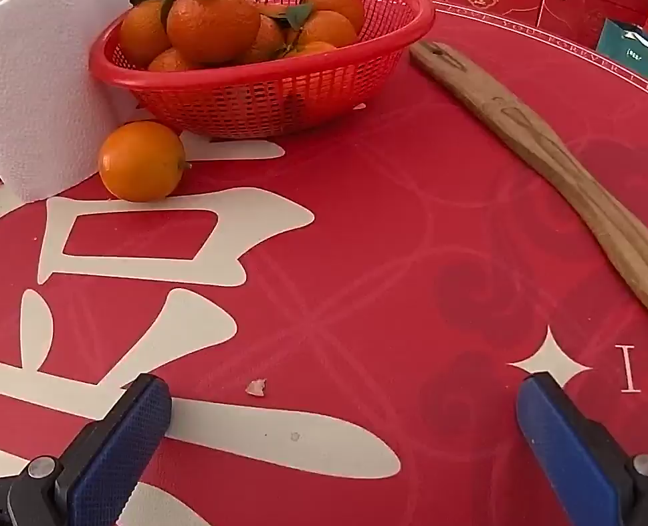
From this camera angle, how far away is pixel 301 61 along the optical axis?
126 mm

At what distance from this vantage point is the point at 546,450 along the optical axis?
0.083 metres

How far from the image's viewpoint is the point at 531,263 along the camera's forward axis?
0.136 metres

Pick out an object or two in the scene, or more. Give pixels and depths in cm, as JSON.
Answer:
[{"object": "long wooden stick", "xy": [606, 206], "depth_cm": 14.1}, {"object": "red plastic basket", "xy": [259, 86], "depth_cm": 13.5}, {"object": "paper towel roll", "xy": [24, 73], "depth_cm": 12.3}]

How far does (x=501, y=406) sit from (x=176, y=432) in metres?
0.095

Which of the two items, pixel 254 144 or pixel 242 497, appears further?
pixel 254 144

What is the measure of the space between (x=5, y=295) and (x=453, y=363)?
6.98 inches

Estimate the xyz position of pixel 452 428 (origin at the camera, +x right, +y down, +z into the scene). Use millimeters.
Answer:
(36, 47, 105)

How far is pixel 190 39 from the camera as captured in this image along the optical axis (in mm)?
145

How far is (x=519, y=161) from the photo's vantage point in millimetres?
169

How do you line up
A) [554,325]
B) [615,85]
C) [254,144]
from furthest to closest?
[615,85] → [254,144] → [554,325]

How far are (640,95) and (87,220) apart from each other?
354 millimetres

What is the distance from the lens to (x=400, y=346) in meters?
0.121

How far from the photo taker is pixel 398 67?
21.9 cm

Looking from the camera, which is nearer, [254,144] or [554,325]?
[554,325]

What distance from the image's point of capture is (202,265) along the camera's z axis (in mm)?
142

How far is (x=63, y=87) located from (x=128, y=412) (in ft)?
0.463

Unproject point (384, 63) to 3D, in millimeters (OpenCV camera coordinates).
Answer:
(24, -84, 156)
